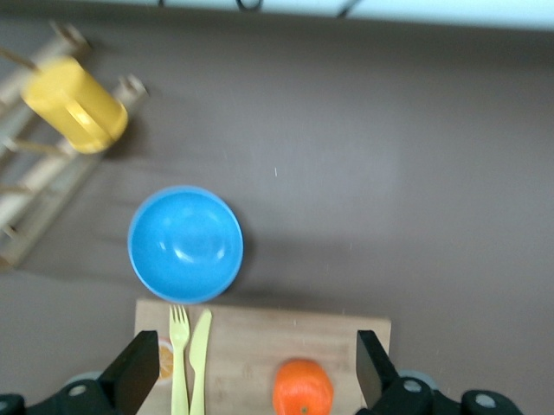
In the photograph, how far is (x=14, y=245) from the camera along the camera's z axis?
17.24 inches

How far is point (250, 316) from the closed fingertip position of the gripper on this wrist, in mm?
279

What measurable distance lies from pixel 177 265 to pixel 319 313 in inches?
7.72

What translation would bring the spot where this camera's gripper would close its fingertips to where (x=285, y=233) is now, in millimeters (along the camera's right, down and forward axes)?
(17, -33, 279)

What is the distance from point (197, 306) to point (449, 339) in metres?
0.333

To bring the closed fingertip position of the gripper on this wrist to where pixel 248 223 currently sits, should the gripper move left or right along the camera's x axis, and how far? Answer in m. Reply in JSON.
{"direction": "left", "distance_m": 0.032}

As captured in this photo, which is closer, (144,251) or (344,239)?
(144,251)

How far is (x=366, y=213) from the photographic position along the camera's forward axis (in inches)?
17.31

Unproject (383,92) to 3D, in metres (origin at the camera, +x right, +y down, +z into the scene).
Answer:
(0.136, -0.157, 0.439)

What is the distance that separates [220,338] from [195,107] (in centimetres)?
30.5

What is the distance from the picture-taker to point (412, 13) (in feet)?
1.417

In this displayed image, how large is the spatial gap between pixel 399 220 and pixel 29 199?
1.466 ft

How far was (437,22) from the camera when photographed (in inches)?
17.19

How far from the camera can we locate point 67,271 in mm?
453

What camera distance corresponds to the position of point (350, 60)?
0.440 metres

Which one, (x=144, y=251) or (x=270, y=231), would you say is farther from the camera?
(x=270, y=231)

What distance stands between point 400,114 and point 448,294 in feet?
0.802

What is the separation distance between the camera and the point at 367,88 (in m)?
0.440

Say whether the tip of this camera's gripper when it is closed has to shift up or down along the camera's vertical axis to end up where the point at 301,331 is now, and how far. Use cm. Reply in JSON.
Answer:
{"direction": "down", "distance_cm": 9.2}

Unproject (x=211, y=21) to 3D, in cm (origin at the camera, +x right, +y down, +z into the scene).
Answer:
(-9.1, -25.5, 44.6)

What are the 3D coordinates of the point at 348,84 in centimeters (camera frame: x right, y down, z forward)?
(9.0, -16.7, 44.0)

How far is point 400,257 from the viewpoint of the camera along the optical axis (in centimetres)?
43.9

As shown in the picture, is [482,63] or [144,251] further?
[482,63]

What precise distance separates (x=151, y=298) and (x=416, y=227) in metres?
0.366

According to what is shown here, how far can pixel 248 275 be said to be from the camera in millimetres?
445
